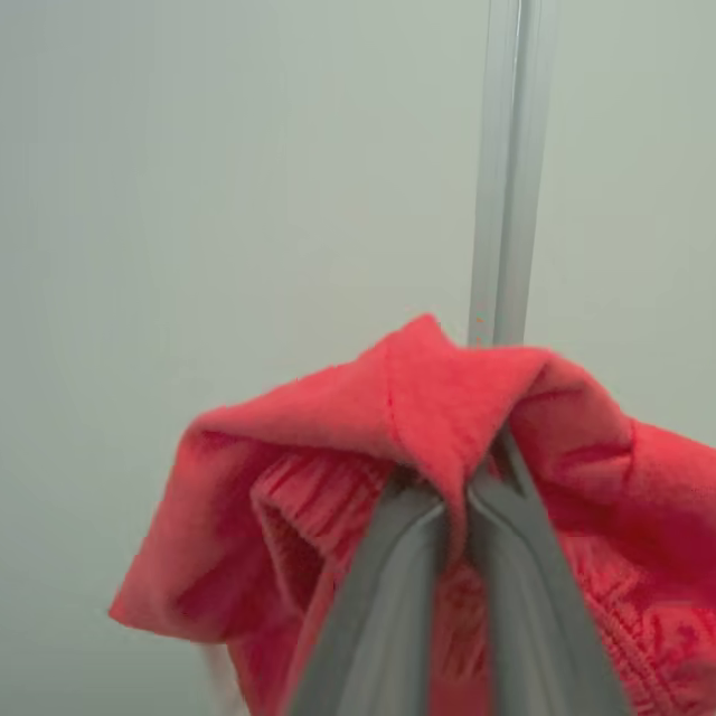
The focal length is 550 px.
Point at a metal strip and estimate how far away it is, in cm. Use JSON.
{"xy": [492, 322], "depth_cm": 64.9}
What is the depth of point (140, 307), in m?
0.541
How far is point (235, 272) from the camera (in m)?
0.555
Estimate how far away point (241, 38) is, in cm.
49.9
